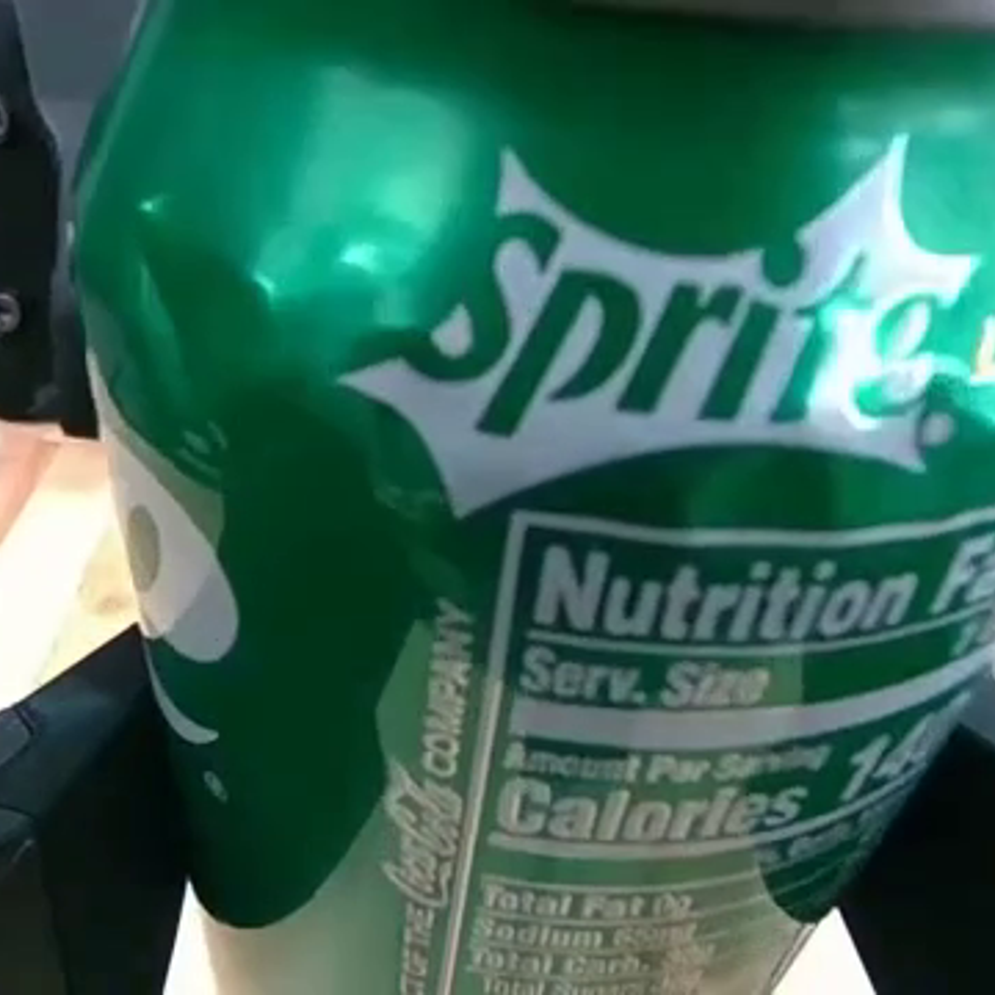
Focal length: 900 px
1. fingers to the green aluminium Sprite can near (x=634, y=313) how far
Looks like 7.0 centimetres.
